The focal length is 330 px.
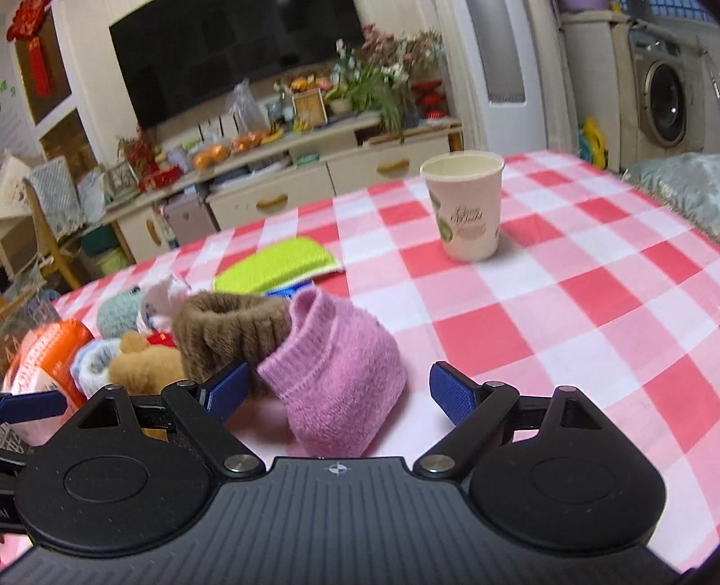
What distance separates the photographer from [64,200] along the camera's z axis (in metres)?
1.209

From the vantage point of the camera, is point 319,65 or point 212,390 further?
point 319,65

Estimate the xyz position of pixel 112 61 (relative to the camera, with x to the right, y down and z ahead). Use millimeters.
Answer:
(-1130, -1101, 1079)

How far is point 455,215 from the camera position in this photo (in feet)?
0.775

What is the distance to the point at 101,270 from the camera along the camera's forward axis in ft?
4.744

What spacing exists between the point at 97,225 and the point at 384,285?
5.369 feet

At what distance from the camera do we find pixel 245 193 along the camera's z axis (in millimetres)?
1241

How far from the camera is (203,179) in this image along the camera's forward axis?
1.202 metres

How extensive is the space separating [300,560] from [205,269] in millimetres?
391

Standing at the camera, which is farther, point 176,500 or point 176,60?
point 176,60

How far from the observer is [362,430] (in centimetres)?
14.4

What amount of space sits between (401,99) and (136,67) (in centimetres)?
122.8

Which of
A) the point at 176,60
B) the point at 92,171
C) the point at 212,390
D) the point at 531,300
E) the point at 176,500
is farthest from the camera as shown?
the point at 92,171

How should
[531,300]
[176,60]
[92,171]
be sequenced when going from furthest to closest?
[92,171]
[176,60]
[531,300]

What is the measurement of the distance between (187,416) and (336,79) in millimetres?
1496

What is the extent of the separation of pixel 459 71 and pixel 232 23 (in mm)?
965

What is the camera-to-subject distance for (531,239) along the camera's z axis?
10.23 inches

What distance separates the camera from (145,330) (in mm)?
225

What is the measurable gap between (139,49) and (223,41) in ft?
1.416

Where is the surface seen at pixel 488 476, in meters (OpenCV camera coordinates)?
(0.027, 0.035, 0.050)

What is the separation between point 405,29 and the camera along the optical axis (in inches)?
45.50

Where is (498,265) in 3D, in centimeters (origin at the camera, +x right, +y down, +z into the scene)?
(12.4, -1.5, 24.5)

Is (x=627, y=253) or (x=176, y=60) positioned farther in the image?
(x=176, y=60)
